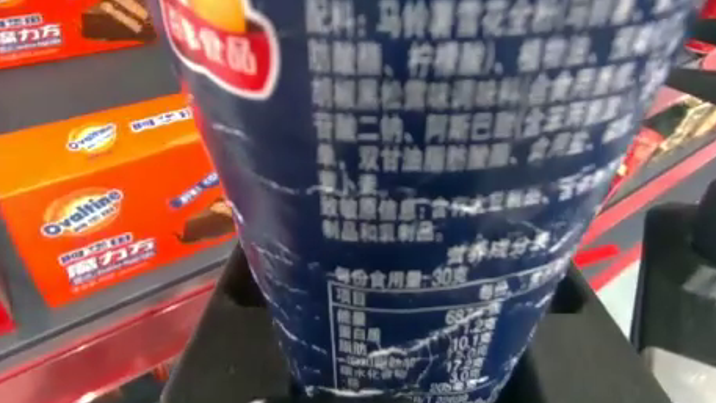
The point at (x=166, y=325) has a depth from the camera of 32 cm.
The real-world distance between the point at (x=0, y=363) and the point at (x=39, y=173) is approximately 11 cm.
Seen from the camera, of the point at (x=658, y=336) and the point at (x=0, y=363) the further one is the point at (x=658, y=336).
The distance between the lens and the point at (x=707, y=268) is 52 cm.
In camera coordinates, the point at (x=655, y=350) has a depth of 46 cm.
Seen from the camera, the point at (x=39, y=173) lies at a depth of 23 cm.
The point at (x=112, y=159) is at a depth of 25 cm.
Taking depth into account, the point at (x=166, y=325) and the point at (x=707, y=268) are 51 cm apart.
